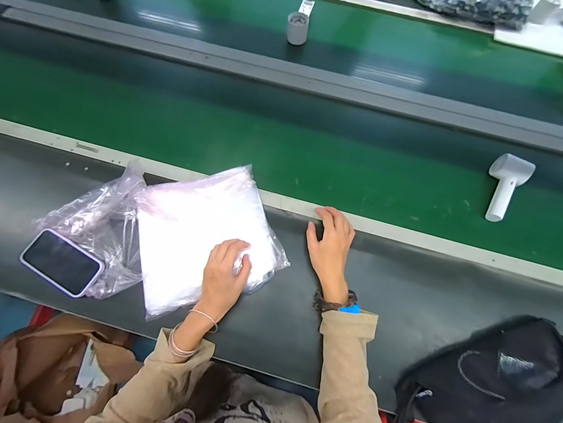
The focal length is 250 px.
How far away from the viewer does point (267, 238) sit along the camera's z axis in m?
0.499

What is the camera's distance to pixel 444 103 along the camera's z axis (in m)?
0.872

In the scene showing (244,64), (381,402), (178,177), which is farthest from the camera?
(244,64)

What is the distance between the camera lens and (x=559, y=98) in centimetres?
75.2

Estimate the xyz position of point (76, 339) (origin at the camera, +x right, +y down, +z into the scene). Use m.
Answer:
(-0.810, 0.504, 0.996)

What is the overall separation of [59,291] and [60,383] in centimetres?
82.0

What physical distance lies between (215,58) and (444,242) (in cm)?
76.3

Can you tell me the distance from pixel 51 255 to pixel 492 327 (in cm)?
84.7

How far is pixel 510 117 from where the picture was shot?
0.806 metres

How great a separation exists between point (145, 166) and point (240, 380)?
47.9cm

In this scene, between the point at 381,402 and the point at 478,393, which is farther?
the point at 381,402

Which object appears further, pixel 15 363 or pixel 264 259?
pixel 15 363

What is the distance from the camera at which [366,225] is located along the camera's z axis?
548 millimetres

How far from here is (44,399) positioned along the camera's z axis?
0.912 meters

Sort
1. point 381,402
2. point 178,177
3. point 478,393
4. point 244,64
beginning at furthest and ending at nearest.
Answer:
1. point 244,64
2. point 178,177
3. point 381,402
4. point 478,393

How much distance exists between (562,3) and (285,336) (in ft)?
3.910

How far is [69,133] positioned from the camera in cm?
110.8

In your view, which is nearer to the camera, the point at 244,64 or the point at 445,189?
the point at 445,189

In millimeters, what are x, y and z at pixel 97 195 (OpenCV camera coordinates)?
(-377, -32, 518)

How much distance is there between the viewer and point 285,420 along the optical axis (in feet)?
1.231

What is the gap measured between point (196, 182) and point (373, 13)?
786 mm

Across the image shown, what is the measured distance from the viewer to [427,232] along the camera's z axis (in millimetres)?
545

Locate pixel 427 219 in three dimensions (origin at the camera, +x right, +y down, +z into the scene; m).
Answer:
(0.318, 0.017, 0.548)
